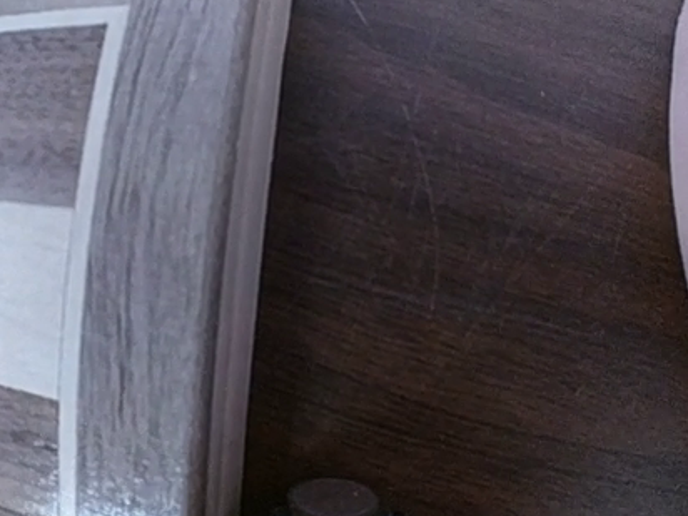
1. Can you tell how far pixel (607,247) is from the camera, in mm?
96
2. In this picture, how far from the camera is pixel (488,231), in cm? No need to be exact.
10
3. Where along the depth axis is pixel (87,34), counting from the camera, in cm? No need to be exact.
8
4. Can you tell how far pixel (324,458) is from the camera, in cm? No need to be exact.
10
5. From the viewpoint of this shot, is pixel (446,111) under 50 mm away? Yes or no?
no
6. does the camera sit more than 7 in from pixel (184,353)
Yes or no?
no
